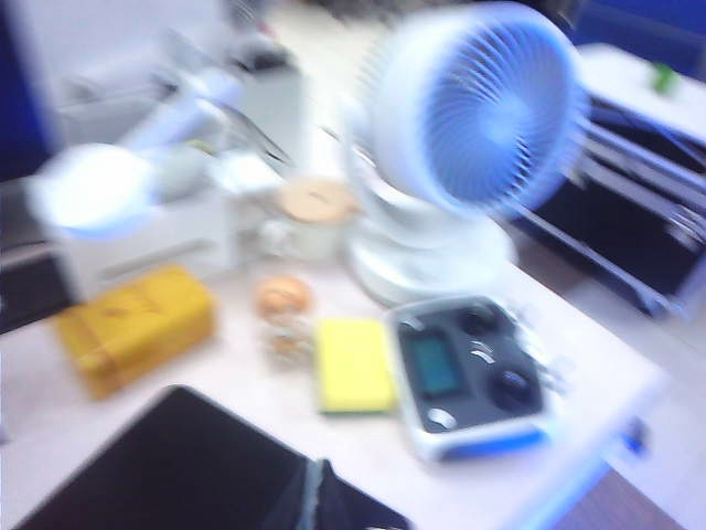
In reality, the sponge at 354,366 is 7.4 cm wide.
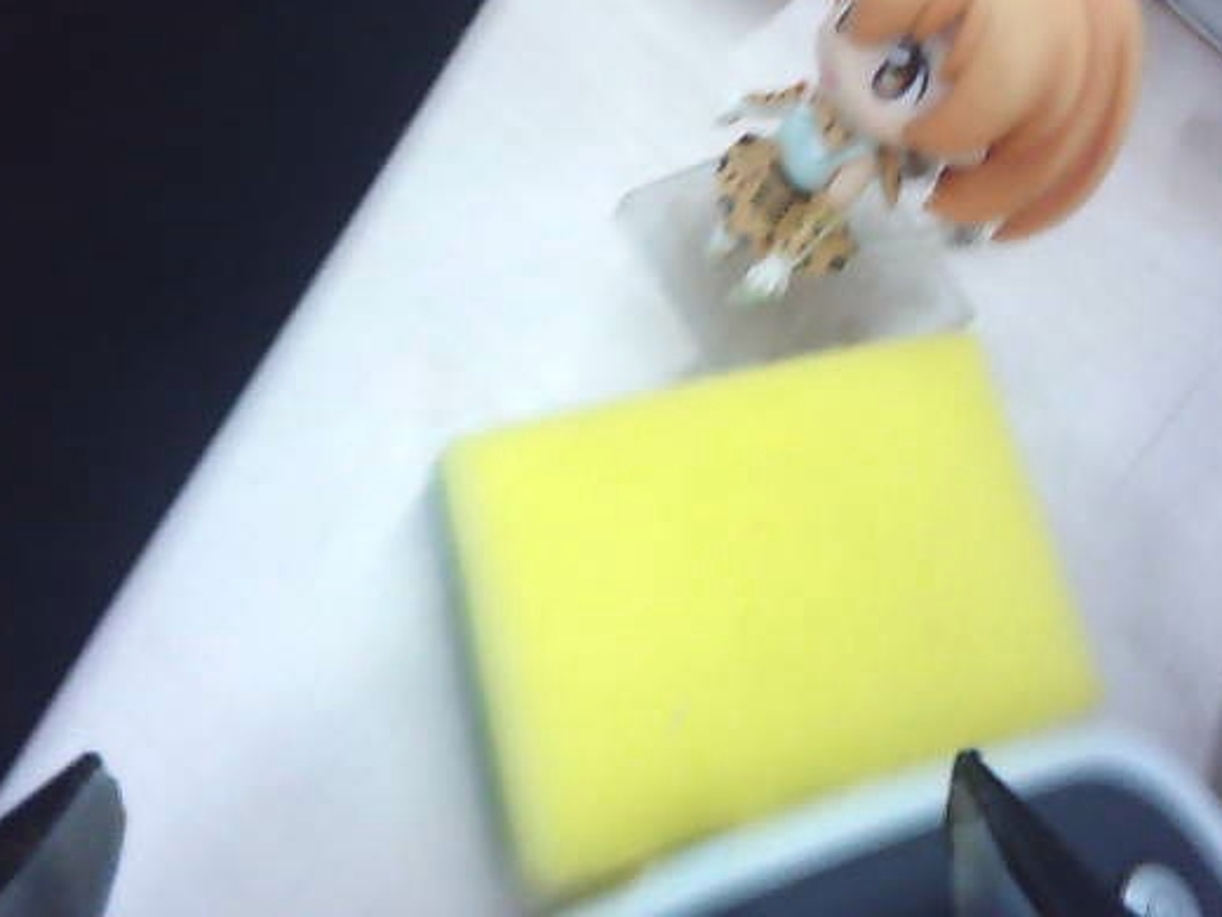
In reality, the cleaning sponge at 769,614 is 6.8 cm wide.
